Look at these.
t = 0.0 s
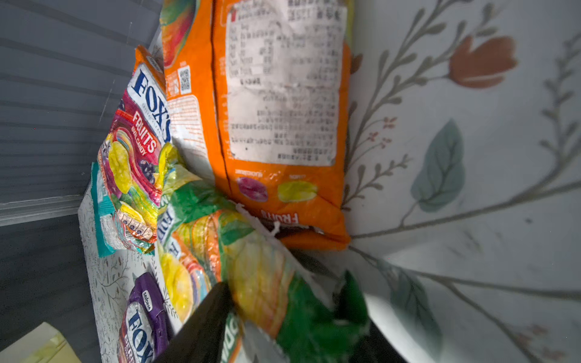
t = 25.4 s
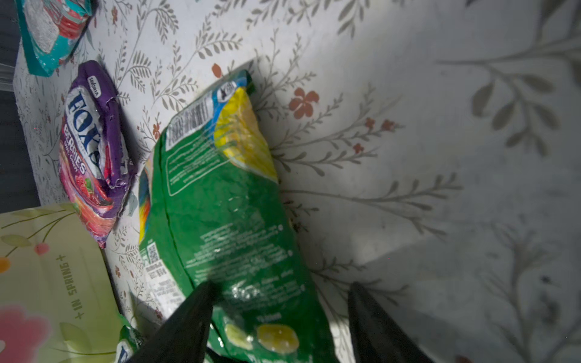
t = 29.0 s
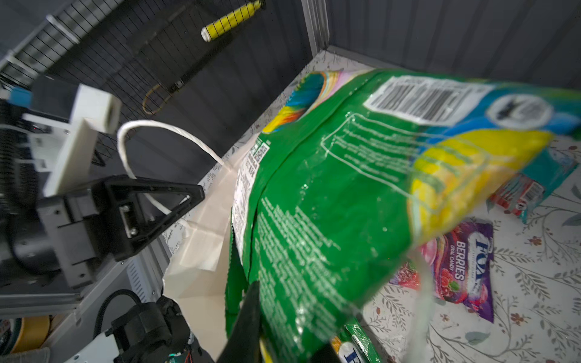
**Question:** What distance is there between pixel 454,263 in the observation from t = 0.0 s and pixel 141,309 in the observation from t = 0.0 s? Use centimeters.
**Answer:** 30.6 centimeters

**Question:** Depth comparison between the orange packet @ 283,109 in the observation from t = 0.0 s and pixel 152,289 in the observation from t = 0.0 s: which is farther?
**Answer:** Pixel 152,289 in the observation from t = 0.0 s

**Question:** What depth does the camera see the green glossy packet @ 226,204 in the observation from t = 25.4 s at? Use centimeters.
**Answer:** 8.5 centimeters

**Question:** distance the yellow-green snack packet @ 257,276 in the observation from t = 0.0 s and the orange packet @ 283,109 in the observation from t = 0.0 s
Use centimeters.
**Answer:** 6.1 centimeters

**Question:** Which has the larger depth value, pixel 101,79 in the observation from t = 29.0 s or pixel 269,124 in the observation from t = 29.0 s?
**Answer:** Pixel 101,79 in the observation from t = 29.0 s

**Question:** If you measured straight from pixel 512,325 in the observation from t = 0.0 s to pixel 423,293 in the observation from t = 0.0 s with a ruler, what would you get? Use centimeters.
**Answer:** 2.4 centimeters

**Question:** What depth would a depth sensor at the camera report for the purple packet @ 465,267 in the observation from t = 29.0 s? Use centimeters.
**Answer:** 30.2 centimeters

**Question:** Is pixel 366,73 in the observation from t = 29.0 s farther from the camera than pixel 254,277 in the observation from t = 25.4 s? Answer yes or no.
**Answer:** Yes

